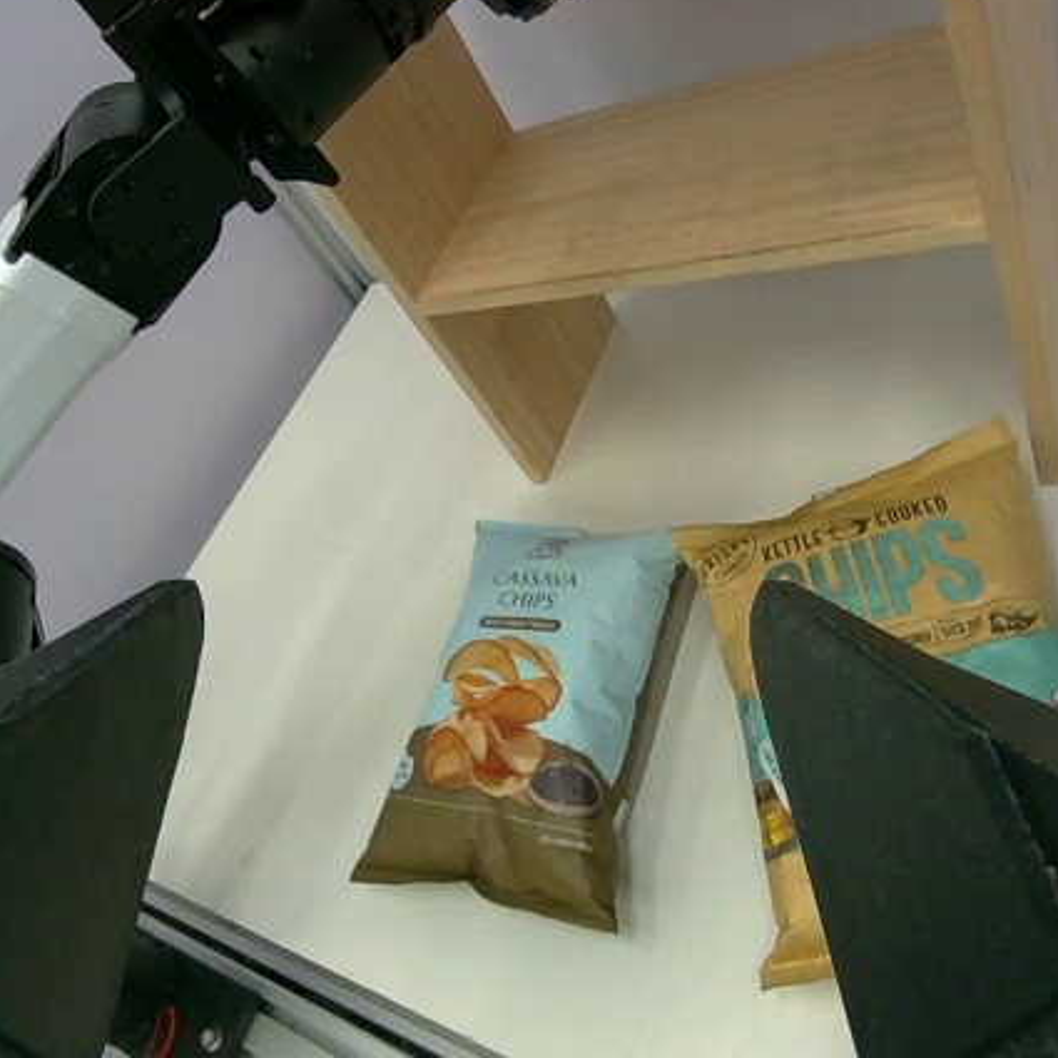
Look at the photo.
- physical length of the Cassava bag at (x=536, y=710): 9.4in.
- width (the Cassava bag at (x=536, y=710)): 5.8in.
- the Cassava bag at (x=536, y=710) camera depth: 23.4in.
